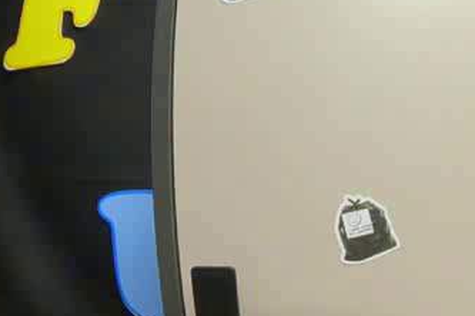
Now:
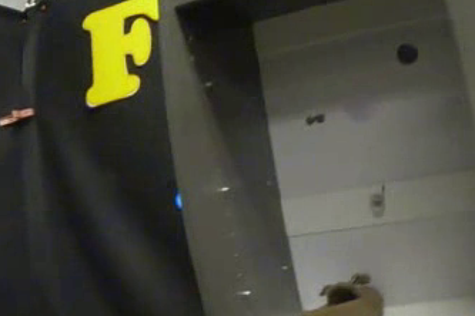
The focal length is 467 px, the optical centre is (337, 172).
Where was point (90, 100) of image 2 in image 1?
[9, 61]
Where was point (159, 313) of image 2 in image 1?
out of view
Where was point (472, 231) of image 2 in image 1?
hidden
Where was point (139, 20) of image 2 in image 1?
out of view
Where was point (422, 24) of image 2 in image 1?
hidden
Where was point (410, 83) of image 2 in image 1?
hidden
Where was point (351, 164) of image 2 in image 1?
hidden
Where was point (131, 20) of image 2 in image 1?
out of view
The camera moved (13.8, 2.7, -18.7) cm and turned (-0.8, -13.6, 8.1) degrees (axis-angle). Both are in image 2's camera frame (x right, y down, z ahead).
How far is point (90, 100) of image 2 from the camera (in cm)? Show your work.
Match in image 1: (9, 61)
Lens distortion: too large to triangulate
Depth ≈ 110.9 cm
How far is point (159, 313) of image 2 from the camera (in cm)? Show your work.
Match in image 1: out of view, so can't triangulate
Depth ≈ 105.3 cm
